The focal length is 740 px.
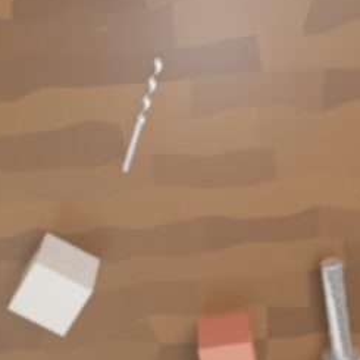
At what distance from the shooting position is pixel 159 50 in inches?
15.14

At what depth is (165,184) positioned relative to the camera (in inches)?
16.31

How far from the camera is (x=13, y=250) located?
0.433m

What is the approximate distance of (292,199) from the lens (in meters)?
0.416
